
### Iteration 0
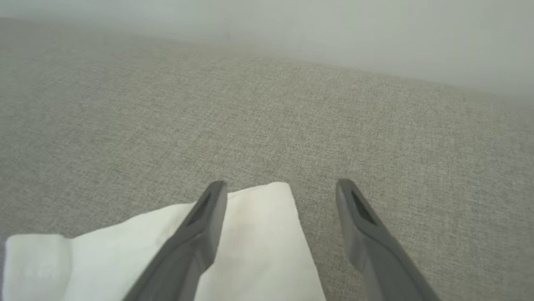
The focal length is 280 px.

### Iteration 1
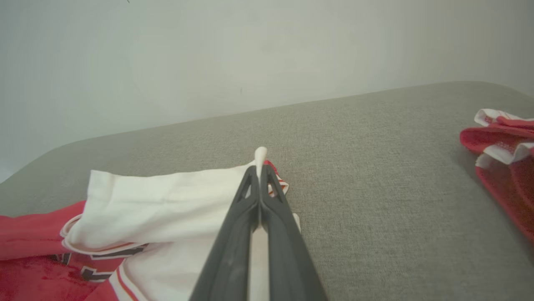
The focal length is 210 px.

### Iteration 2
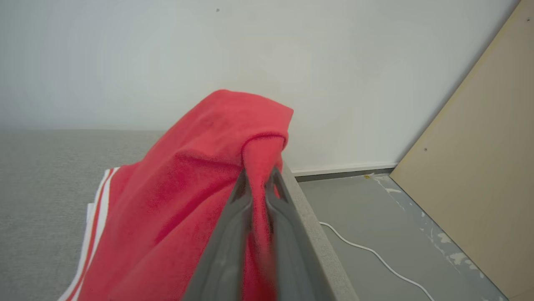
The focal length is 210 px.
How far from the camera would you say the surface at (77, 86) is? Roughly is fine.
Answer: 41 centimetres
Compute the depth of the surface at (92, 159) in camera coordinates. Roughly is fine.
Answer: 29 centimetres
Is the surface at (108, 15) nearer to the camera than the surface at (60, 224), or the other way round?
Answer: the surface at (60, 224)
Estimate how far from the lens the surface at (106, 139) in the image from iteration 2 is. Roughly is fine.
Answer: 34 centimetres
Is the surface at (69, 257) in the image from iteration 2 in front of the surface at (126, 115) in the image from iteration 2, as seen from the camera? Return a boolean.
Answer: true
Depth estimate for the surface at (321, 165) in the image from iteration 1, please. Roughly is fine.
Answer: 22 centimetres
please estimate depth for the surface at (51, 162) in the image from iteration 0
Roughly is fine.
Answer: 16 centimetres
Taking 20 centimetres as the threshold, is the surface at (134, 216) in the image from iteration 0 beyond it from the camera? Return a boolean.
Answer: false
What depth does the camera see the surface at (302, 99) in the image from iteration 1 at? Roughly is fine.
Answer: 52 centimetres
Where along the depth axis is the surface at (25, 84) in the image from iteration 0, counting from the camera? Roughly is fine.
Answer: 23 centimetres
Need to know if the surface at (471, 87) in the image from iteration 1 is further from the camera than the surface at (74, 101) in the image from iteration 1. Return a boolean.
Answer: false
